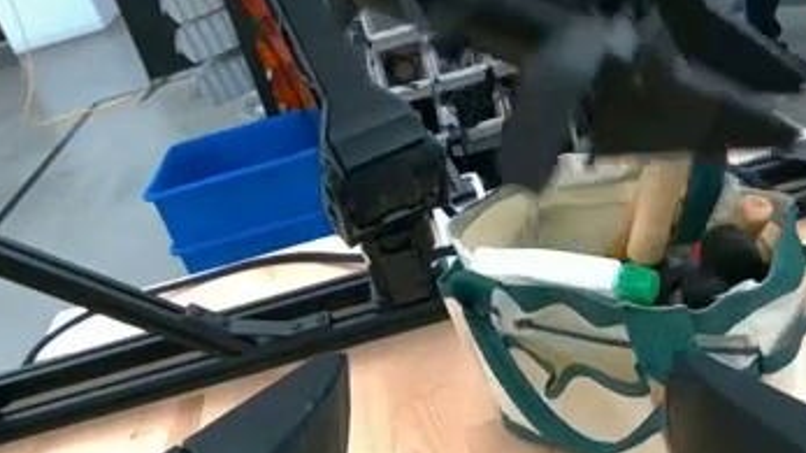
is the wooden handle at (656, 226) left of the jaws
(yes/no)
No

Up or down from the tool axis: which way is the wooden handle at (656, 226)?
Down

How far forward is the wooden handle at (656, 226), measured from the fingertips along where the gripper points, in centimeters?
23.5 cm

